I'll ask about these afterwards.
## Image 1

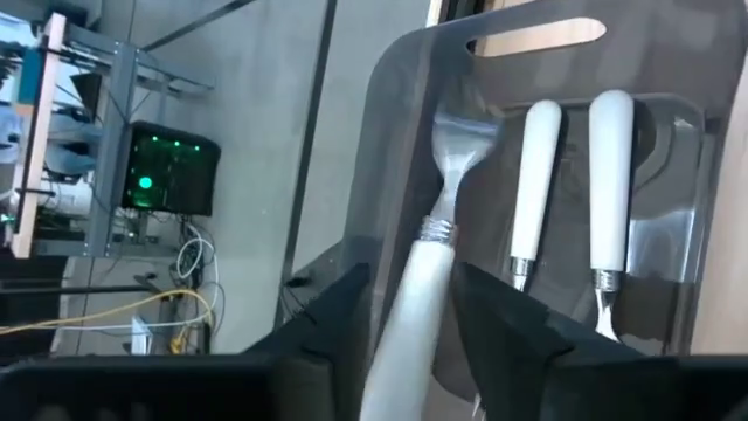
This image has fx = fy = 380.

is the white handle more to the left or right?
Right
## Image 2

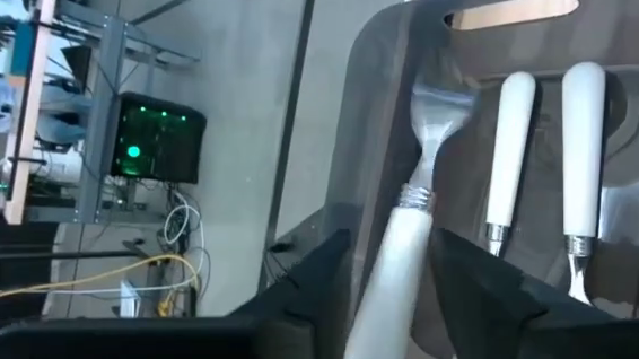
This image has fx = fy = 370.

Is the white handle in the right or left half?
Right
